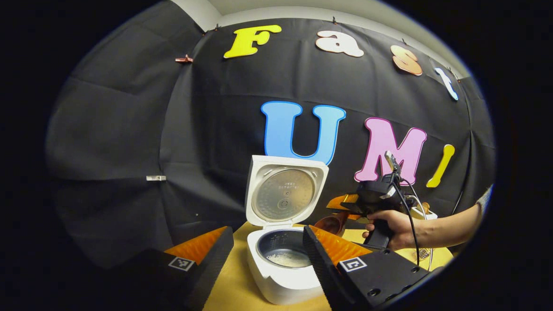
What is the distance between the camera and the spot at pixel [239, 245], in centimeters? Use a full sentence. Looking through the camera, the spot at pixel [239, 245] is about 46 cm away.
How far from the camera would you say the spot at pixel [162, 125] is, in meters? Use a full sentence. The distance from the camera to the spot at pixel [162, 125] is 0.53 m.
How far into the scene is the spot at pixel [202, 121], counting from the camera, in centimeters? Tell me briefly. The depth of the spot at pixel [202, 121] is 64 cm.
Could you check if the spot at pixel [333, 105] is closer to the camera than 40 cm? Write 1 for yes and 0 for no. 0
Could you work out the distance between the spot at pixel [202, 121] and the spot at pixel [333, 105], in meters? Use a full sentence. The segment joining the spot at pixel [202, 121] and the spot at pixel [333, 105] has a length of 0.59 m.
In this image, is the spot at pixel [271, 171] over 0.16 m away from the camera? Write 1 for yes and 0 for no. 1
